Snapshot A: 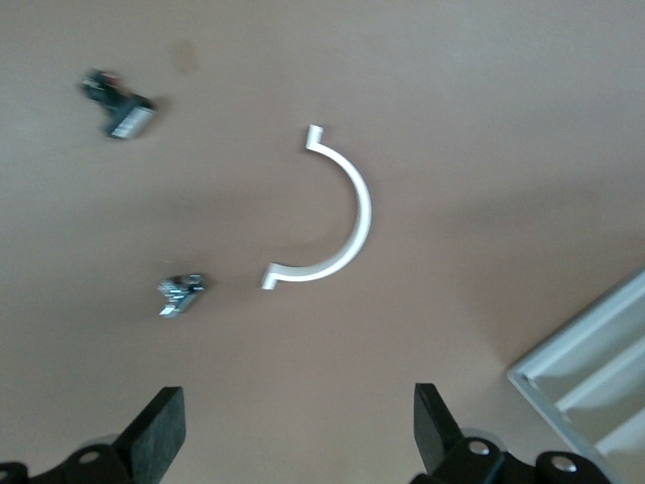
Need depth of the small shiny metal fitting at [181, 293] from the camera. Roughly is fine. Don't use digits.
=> Eighteen inches.
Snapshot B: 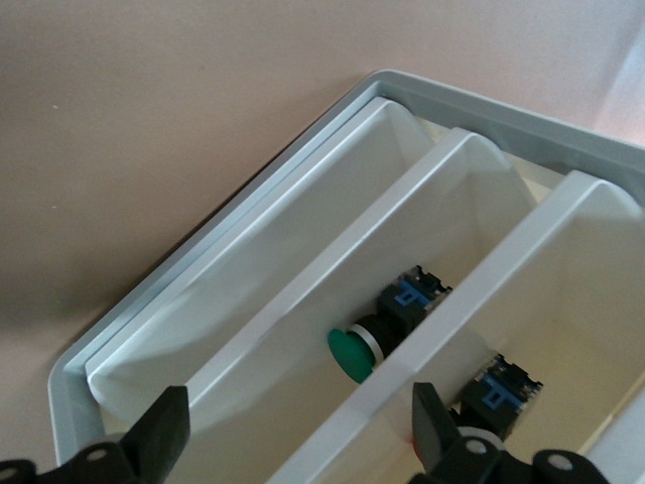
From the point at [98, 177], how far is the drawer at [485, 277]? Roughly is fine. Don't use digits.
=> Eight inches.
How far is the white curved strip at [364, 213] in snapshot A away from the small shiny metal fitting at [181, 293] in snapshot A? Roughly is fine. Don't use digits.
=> Nine inches.
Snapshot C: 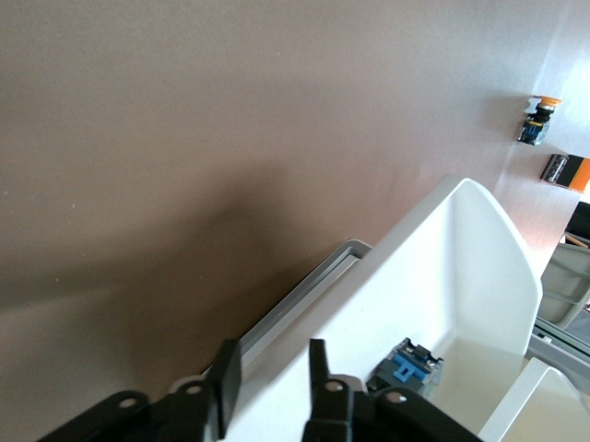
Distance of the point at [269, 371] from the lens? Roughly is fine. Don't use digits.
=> Six inches.
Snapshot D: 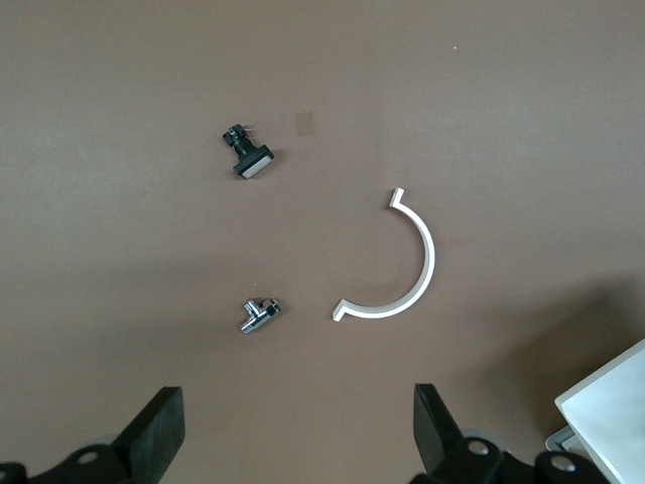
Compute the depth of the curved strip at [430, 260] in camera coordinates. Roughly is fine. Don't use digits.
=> Twenty inches.
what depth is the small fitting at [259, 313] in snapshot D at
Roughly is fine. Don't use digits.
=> Twenty-one inches.
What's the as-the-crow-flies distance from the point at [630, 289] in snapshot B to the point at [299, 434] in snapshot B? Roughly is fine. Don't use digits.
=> Eight inches.
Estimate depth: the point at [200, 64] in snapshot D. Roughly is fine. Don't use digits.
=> Twenty inches.
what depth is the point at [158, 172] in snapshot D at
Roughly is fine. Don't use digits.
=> Twenty inches.
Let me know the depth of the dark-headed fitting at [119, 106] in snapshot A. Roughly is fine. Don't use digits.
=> Fifteen inches.
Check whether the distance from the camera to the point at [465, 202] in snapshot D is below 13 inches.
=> No.
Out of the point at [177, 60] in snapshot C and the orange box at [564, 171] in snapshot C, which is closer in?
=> The point at [177, 60] in snapshot C.
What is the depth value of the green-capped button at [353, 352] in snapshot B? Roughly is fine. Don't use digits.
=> Nine inches.
